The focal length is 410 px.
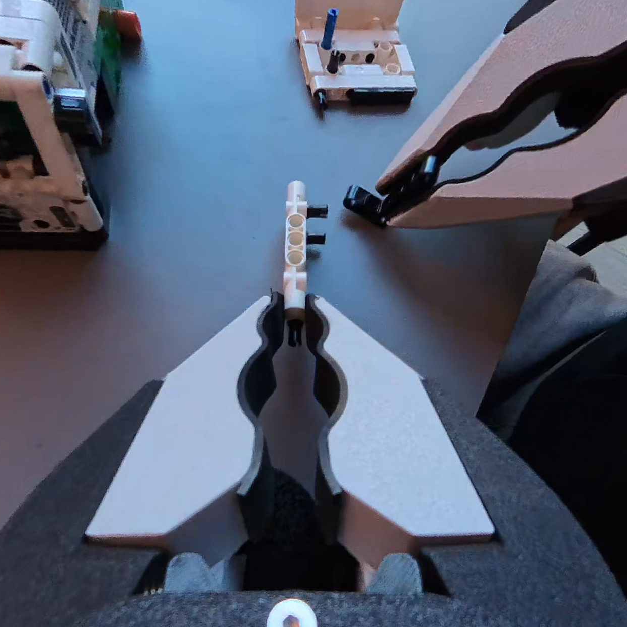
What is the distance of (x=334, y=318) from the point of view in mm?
121

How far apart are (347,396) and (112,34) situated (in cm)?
19.6

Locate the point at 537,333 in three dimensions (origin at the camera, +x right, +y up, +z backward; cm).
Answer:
(18.4, -1.9, -34.1)

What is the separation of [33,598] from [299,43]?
0.812ft

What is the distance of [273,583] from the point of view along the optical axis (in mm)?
126

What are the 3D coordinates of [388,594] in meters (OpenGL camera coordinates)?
(0.010, -0.037, -0.050)

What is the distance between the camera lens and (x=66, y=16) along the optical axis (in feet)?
0.456

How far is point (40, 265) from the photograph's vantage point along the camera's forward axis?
155 mm

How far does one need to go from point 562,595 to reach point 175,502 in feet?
0.195

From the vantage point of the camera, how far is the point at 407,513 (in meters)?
0.065

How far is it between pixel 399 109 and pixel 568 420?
206mm

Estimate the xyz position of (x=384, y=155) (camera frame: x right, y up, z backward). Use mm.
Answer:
(34, 75, -207)

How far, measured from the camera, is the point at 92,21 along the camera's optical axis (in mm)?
157

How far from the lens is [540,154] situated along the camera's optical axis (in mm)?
144

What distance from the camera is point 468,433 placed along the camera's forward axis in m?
0.082

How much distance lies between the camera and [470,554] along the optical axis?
6.0 centimetres
